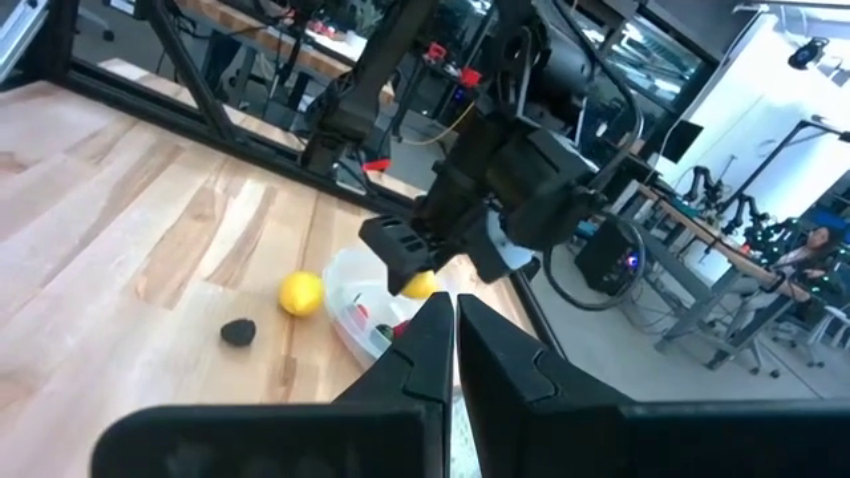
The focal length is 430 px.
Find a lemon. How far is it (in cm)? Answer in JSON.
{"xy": [299, 296], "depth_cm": 40.3}
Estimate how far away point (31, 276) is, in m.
0.323
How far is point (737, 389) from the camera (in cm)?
326.1
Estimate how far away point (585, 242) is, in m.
4.152
